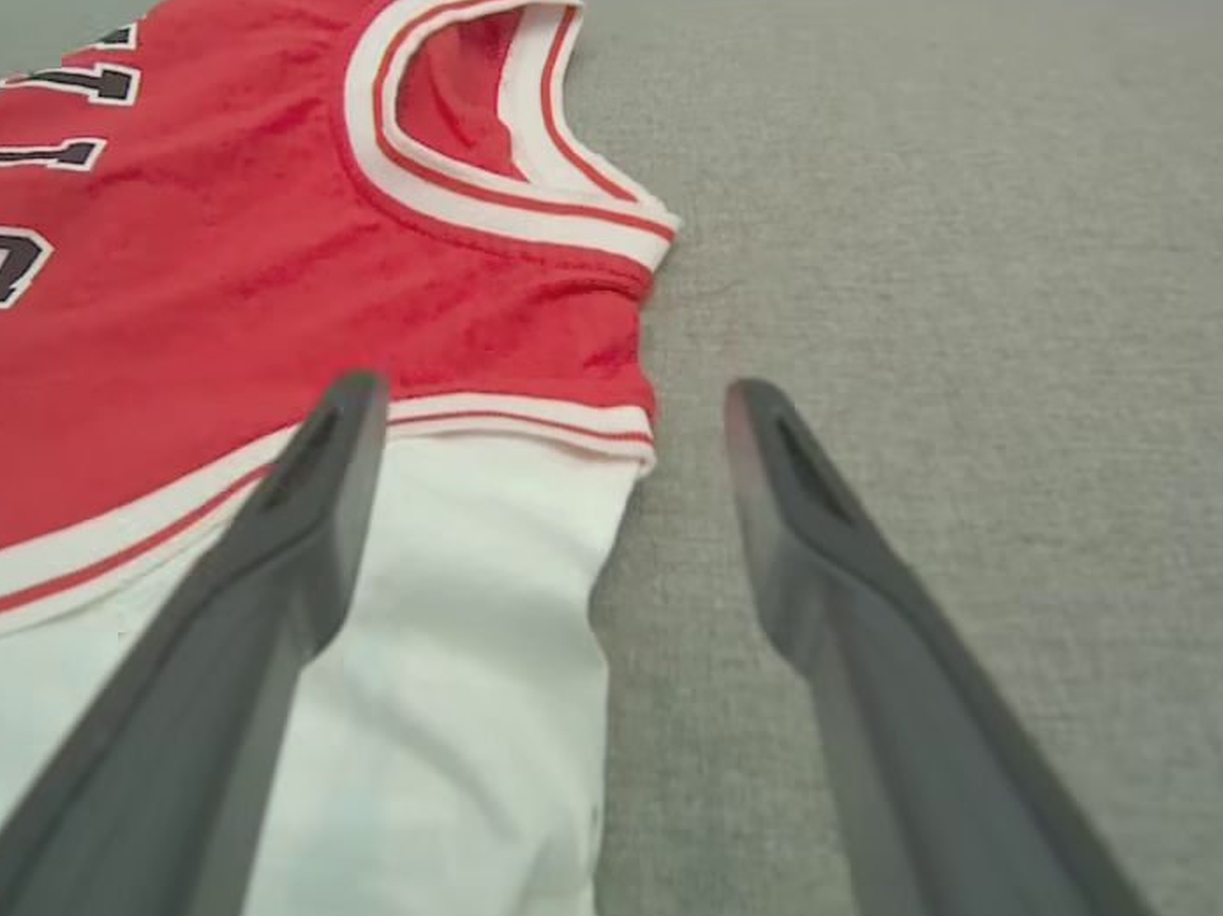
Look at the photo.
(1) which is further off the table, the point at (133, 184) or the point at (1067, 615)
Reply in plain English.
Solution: It's the point at (133, 184).
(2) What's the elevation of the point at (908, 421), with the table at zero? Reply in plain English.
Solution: Its height is 0.0 centimeters.
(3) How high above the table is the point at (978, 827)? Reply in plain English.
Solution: Its height is 6.7 centimeters.
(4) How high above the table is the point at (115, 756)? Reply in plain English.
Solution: It's 7.4 centimeters up.
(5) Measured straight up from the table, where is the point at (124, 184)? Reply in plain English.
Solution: It's 2.5 centimeters up.
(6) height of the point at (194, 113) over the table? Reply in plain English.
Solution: It's 3.1 centimeters up.
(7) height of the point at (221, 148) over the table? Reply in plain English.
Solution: It's 2.6 centimeters up.
